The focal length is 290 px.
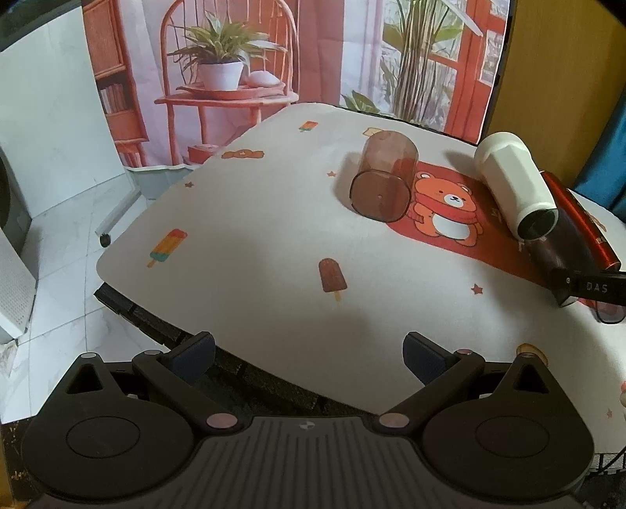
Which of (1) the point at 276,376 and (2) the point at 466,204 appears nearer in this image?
(1) the point at 276,376

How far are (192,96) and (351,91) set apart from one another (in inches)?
17.98

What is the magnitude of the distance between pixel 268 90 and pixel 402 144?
1.762 ft

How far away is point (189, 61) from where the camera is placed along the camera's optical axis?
2.019 feet

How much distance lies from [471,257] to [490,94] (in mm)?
562

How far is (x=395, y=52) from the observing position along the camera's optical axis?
525 millimetres

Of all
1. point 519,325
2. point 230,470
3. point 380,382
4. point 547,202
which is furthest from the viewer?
point 547,202

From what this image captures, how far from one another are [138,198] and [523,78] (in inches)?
55.64

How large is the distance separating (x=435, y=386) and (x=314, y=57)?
0.74m

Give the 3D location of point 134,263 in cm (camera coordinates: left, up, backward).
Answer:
(17.1, 0.2, -25.2)

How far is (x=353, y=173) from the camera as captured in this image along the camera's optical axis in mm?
357

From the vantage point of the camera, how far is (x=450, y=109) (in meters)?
0.59

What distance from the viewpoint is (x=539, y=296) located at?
0.24 metres

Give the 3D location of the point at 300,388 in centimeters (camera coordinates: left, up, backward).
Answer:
(0.6, -8.5, -18.9)

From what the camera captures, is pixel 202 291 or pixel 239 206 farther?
pixel 239 206

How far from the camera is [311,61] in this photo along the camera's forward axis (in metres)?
0.59

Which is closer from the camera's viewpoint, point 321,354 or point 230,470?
point 230,470

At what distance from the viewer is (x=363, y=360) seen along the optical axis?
20.2cm

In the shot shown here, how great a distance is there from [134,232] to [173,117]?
68.8cm

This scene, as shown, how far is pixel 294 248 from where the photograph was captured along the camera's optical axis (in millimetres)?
271

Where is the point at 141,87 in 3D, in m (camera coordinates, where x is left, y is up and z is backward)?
(0.523, 0.558, -0.679)

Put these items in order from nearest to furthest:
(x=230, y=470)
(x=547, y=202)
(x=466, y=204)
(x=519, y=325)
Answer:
(x=230, y=470) → (x=519, y=325) → (x=547, y=202) → (x=466, y=204)

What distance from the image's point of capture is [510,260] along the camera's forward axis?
0.27m
